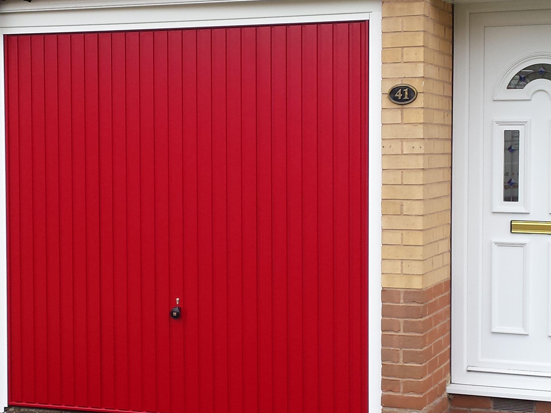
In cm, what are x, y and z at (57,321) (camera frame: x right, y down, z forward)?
(-140, 74, 626)

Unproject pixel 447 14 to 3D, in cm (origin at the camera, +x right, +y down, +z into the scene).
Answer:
(103, -116, 581)

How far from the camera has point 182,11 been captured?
19.3 feet

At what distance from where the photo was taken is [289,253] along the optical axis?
19.0ft

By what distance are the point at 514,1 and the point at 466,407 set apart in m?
2.48

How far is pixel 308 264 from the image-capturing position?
5762 millimetres

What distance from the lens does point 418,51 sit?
5422 millimetres

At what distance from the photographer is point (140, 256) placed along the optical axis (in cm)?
609

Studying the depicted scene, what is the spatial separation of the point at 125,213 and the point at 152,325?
721 millimetres

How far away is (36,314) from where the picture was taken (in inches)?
248

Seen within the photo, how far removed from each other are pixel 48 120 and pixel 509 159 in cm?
289

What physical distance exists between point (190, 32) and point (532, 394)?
3003 mm

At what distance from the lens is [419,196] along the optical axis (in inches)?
215

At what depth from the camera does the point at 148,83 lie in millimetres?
6006

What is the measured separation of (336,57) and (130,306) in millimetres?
2030

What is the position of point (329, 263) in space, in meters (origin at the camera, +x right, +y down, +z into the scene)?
(0.32, 0.34, 5.72)

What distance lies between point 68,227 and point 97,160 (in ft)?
1.57

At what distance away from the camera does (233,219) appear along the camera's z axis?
589 cm
